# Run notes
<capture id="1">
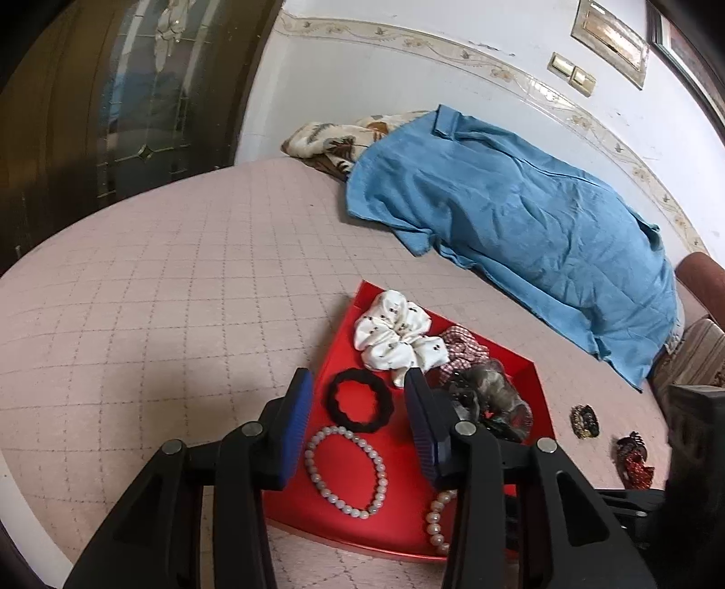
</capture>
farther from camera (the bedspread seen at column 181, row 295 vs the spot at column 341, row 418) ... the bedspread seen at column 181, row 295
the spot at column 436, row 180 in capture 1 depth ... 514 mm
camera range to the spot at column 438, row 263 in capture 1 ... 489 mm
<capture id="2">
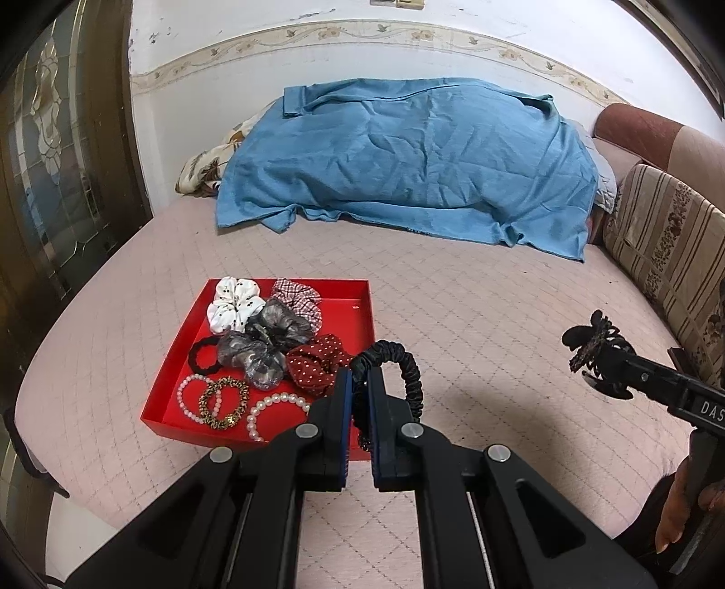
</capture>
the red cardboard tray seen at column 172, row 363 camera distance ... 258 mm
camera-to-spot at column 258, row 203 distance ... 593 mm
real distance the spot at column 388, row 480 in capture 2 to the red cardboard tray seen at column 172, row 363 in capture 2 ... 292 mm
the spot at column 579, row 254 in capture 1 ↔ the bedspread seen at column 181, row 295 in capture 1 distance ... 691 mm
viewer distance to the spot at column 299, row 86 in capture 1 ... 774 mm
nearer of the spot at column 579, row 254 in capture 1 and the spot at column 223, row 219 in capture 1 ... the spot at column 223, row 219 in capture 1
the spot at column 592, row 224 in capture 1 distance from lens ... 450 mm
